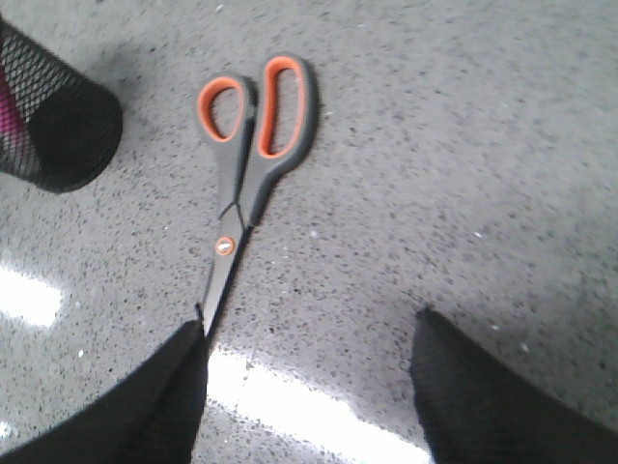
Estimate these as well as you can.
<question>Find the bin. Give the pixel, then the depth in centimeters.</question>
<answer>[57, 127], 29.9 cm</answer>
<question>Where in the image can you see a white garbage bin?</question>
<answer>This image doesn't seem to have a white garbage bin in it.</answer>
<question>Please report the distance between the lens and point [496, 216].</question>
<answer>Roughly 23.4 cm.</answer>
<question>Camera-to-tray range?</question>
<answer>I can't spot any tray.</answer>
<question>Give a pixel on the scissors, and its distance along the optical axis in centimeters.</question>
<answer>[241, 184], 27.3 cm</answer>
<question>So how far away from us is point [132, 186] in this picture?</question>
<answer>Close to 30.4 cm.</answer>
